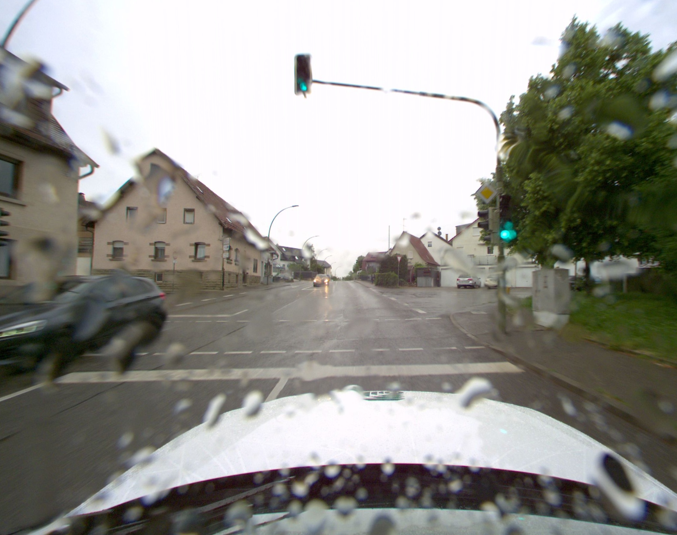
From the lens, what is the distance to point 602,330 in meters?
6.23

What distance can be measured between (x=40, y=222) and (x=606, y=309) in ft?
58.0

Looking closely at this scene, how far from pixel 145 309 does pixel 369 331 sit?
5.67m

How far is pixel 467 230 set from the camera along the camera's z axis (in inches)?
1631

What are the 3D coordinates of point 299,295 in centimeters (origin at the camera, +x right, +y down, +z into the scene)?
(-255, 193, 2253)

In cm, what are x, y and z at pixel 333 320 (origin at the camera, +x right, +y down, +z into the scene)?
(-9, 175, 1062)

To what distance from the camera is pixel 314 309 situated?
13.9 meters

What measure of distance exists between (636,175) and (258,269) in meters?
36.5

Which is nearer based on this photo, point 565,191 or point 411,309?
point 565,191

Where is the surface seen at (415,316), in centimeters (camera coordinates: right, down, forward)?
(274, 170, 1084)

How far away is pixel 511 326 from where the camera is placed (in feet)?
25.7

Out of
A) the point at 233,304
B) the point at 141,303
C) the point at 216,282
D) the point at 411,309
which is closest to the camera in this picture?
the point at 141,303

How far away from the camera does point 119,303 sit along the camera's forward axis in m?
7.67

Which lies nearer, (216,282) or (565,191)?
(565,191)

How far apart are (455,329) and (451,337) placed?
125cm

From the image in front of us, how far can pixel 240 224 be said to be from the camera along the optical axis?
37460 millimetres

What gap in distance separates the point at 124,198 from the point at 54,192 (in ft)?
59.4

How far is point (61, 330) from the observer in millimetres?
6359

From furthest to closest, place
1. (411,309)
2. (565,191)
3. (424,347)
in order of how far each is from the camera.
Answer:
(411,309)
(565,191)
(424,347)

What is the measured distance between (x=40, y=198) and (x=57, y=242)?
1510 mm

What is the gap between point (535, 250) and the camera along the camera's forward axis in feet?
35.0

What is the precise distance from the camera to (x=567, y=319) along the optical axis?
23.0 ft

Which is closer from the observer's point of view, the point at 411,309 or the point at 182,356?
the point at 182,356
